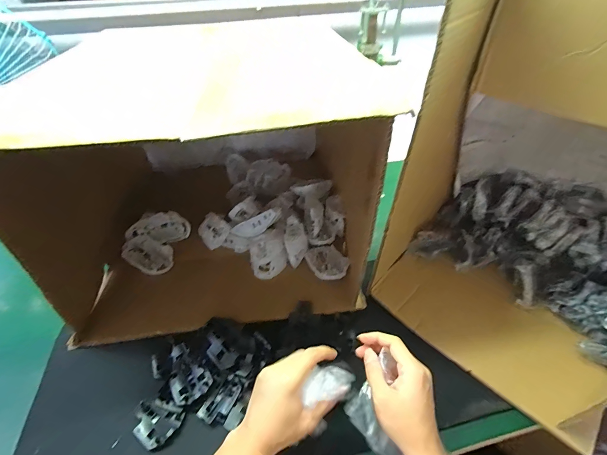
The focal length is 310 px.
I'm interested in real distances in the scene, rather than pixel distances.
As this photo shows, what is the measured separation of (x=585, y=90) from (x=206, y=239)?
622mm

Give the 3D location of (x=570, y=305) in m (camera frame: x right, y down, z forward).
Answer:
(0.429, 0.125, 0.499)

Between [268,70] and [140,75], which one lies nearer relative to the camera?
[140,75]

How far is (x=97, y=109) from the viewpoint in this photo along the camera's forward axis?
0.622 metres

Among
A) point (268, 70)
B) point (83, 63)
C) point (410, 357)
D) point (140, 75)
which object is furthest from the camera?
point (268, 70)

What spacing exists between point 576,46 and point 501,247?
34.1 centimetres

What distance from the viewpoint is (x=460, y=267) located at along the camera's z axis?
59.7 cm

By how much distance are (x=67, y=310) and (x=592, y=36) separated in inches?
30.72

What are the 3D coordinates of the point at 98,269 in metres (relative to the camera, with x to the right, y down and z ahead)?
(-0.372, 0.077, 0.564)

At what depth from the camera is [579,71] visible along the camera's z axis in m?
0.351

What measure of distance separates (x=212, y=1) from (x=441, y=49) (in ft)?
2.484

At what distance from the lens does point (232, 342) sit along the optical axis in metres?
0.462

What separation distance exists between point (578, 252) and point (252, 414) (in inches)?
22.63

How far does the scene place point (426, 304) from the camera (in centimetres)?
54.4

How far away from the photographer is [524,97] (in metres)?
0.398

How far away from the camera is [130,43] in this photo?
0.649 meters

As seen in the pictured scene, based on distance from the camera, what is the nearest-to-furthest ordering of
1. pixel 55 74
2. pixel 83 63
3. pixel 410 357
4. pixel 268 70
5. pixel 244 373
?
pixel 410 357, pixel 244 373, pixel 55 74, pixel 83 63, pixel 268 70

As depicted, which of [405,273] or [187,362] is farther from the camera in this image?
[405,273]

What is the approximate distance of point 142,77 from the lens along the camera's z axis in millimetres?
713

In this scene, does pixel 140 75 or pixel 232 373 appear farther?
pixel 140 75

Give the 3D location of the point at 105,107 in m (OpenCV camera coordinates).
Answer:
(-0.409, -0.247, 0.641)

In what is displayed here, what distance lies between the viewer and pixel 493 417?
1.399 ft

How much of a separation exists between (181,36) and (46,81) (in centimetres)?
35.6
